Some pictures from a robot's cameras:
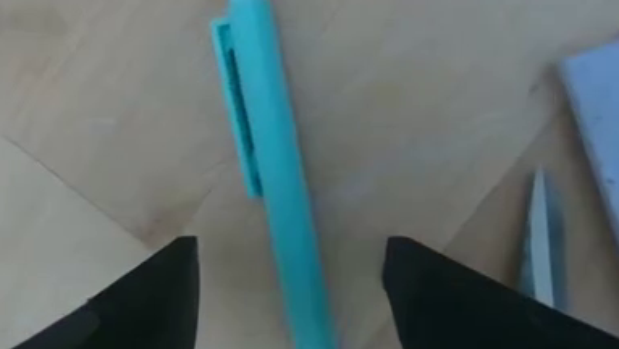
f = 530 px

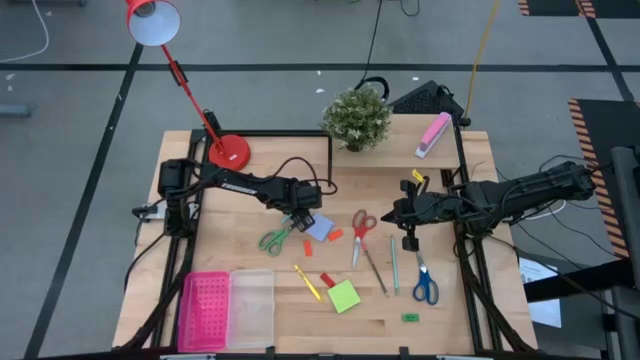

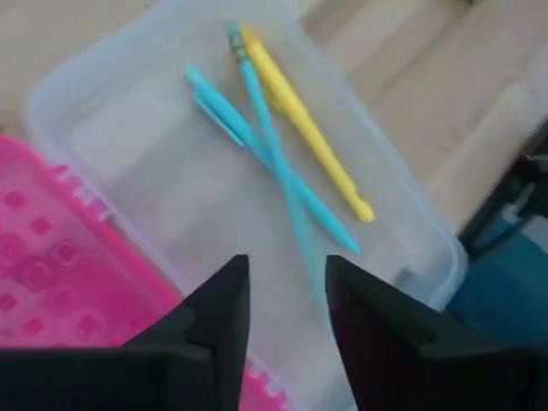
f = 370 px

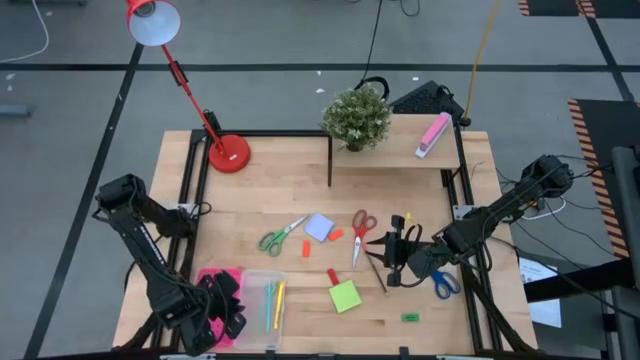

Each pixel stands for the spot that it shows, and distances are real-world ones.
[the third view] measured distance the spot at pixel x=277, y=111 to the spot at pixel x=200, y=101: 4.7 centimetres.
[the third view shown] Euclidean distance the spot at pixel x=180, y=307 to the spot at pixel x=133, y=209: 13.1 centimetres.
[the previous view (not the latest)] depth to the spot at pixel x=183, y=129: 20.1 centimetres.
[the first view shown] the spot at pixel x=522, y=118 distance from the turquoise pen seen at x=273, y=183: 4.7 centimetres.
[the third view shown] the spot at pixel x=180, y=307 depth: 7.2 centimetres.
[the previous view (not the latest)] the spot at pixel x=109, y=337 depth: 17.4 centimetres.
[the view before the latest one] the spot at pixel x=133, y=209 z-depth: 18.9 centimetres.
